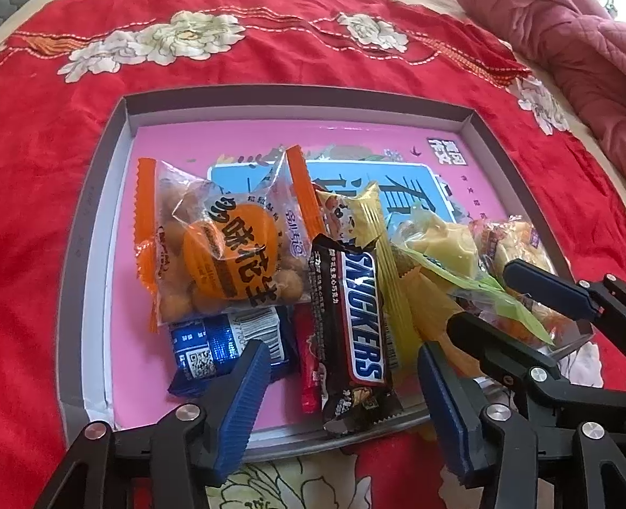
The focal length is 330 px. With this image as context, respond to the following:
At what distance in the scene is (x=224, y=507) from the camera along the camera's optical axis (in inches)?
4.47

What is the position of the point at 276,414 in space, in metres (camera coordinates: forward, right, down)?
(0.141, -0.018, 0.074)

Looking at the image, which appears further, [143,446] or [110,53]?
[110,53]

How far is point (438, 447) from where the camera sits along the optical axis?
0.477 feet

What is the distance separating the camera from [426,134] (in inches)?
10.69

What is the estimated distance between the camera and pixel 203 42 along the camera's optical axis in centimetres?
27.9

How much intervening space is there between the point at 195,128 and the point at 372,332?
19.2 cm

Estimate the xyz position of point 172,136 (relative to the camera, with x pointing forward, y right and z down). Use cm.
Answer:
(21.7, -10.4, -8.5)

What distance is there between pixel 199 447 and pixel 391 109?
0.884 feet

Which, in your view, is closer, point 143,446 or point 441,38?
point 143,446

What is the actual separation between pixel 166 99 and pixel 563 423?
292mm

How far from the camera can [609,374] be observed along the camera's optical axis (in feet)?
0.565

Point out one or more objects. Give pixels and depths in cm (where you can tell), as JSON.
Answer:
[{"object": "orange peanut bag", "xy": [225, 254], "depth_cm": 12.1}, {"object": "shallow grey tray", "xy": [101, 227], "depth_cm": 16.5}, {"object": "red bedspread", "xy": [4, 270]}]

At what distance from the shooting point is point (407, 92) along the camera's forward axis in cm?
29.9

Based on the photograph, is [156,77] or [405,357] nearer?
[405,357]

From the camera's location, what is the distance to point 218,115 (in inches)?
9.01

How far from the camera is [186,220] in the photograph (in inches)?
4.84

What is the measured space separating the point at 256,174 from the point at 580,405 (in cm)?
21.4
